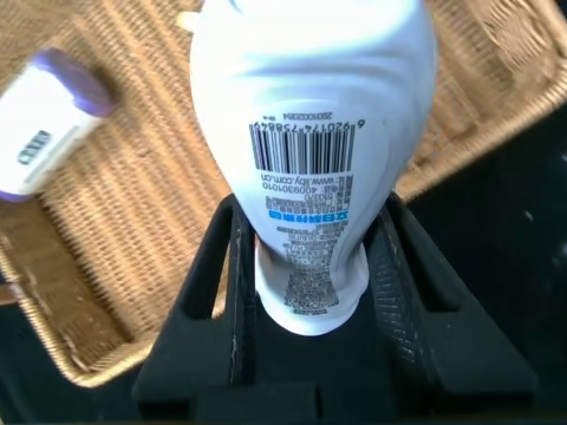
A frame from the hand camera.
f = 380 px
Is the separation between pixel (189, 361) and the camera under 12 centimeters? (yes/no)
Yes

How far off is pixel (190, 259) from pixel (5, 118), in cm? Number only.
18

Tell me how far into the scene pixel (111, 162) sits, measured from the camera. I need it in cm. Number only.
33

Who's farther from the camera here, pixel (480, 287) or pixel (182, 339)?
pixel (480, 287)

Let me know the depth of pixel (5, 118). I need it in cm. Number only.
28

